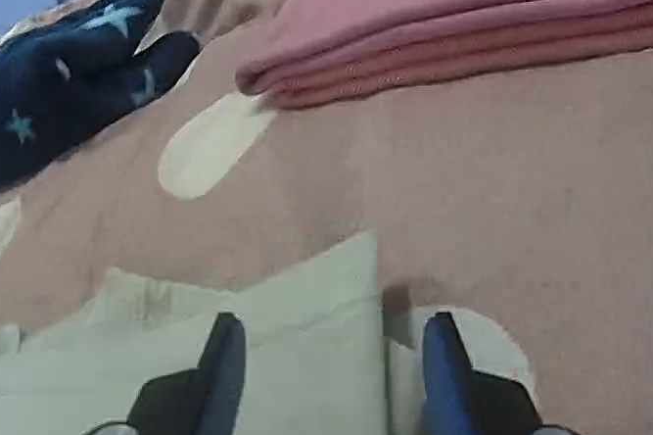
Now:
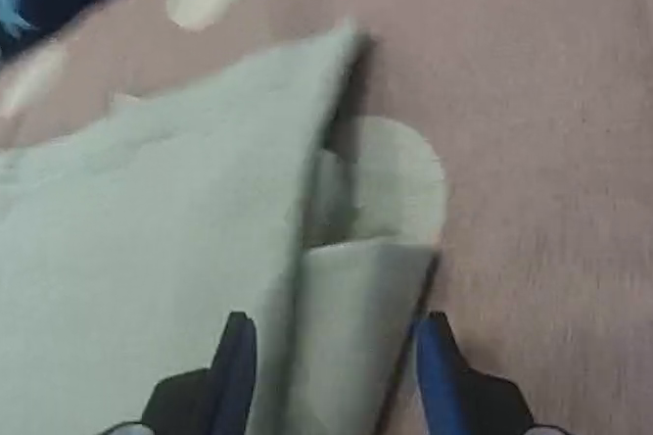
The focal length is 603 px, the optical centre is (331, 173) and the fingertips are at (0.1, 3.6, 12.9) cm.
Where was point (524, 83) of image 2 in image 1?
[593, 265]
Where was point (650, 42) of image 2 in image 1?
out of view
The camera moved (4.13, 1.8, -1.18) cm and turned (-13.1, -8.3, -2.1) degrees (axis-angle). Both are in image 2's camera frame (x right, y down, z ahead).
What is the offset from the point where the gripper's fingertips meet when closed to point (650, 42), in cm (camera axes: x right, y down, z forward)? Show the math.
Same point in image 1: out of view, so can't triangulate
Depth by eye ~ 13.7 cm
Right of the camera ~ 8.2 cm
Down from the camera ~ -3.4 cm
From the fingertips = (right, down, depth) - fingertips = (8.2, -3.4, 13.7) - (0.1, 3.6, 12.9) = (8.1, -7.0, 0.8) cm
If I closed now, would that point be between the fingertips? no
